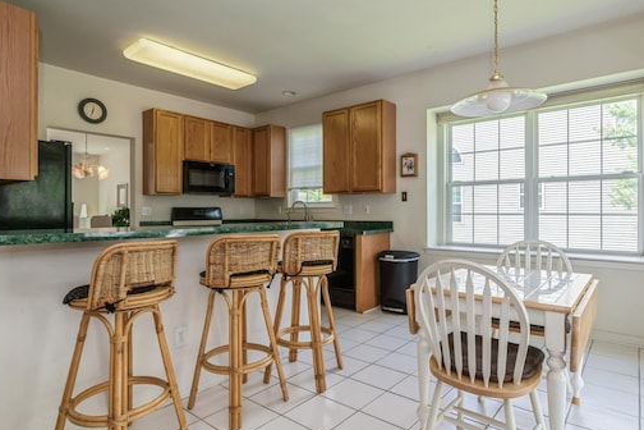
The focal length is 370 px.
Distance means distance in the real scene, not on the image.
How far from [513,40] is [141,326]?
3730 mm

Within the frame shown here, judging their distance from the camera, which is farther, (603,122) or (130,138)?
(130,138)

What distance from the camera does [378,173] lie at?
4.20 metres

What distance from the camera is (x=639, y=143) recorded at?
10.1 ft

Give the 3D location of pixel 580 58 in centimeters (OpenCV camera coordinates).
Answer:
(224, -135, 311)

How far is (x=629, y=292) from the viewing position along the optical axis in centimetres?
297

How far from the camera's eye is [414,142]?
4.19 metres

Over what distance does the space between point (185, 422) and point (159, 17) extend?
286 cm

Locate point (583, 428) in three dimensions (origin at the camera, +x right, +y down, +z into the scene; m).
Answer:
(1.34, 1.09, 1.88)

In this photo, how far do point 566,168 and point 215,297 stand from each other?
329cm

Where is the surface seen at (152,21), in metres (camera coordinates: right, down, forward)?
(-1.36, -1.56, 2.99)

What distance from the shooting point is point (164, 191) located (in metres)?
4.55

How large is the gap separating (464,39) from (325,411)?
3198mm

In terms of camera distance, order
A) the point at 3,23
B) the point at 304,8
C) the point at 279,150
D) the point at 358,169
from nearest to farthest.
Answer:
the point at 3,23 → the point at 304,8 → the point at 358,169 → the point at 279,150

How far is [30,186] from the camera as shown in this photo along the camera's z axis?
8.90 ft

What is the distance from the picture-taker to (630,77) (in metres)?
3.00

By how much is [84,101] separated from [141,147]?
2.46ft

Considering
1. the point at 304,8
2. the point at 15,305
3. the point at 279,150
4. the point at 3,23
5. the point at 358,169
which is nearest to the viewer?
the point at 15,305

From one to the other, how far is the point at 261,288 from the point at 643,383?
8.17 feet

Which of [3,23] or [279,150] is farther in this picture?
[279,150]

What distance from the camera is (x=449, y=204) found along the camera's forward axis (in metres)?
4.18

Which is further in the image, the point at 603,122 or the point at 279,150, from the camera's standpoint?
the point at 279,150

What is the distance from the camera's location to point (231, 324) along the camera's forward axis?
1940mm
